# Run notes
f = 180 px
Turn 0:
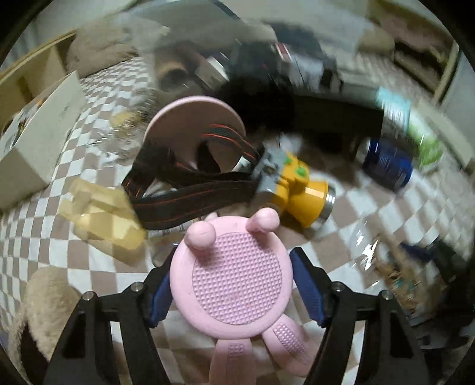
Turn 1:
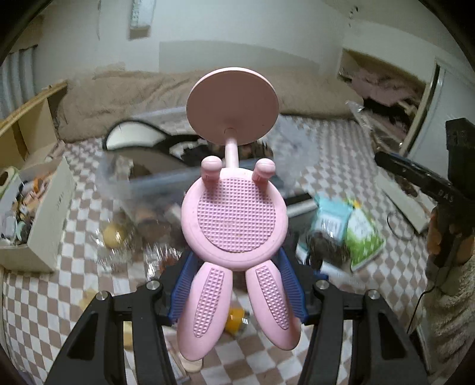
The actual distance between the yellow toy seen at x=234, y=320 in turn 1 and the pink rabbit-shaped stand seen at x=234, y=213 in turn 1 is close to 21.8 cm.
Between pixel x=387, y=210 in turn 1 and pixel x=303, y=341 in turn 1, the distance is 53.9 cm.
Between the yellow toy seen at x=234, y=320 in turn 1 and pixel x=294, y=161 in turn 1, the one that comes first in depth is the yellow toy seen at x=234, y=320 in turn 1.
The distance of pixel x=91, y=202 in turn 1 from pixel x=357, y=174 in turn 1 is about 93.6 cm.
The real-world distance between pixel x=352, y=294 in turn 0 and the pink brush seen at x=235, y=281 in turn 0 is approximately 6.3 cm.
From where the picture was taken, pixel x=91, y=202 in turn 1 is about 40.1 cm away.
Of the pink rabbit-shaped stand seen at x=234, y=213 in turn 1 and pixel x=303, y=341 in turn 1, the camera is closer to the pink rabbit-shaped stand seen at x=234, y=213 in turn 1.
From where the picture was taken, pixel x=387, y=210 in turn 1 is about 49.3 cm away.
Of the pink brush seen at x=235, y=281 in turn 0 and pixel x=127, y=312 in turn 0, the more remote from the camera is the pink brush seen at x=235, y=281 in turn 0.
